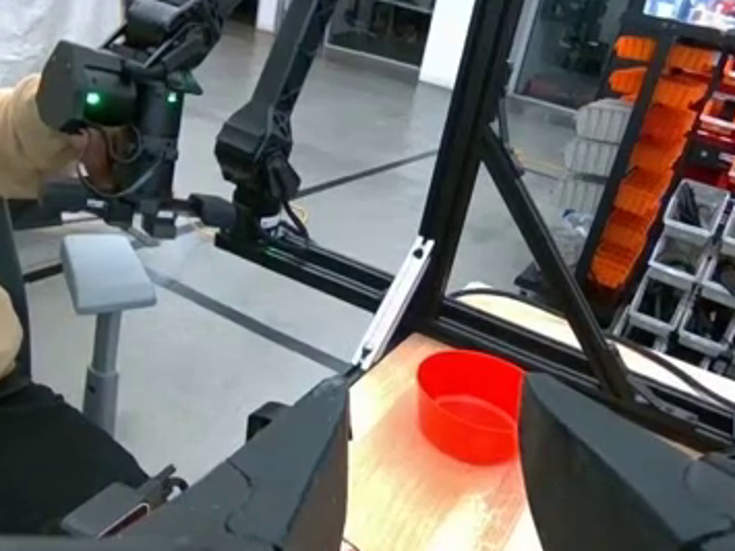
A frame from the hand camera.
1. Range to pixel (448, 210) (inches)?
28.3 inches
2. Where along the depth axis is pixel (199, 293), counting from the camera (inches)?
105.5 inches
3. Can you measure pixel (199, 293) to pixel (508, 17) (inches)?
87.3 inches
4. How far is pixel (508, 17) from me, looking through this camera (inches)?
25.2 inches
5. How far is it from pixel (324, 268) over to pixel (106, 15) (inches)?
91.9 inches
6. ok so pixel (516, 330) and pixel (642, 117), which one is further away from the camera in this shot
pixel (642, 117)
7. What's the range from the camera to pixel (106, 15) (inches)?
106.2 inches
